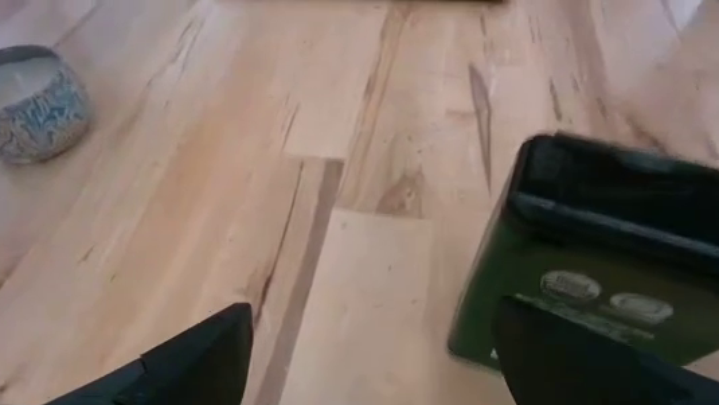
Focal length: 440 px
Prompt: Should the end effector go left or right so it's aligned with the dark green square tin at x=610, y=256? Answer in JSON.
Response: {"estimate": "right"}

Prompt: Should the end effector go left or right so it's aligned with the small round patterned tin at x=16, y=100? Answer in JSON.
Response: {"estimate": "left"}

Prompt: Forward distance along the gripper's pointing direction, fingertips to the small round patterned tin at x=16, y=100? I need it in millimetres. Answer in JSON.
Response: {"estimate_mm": 117}

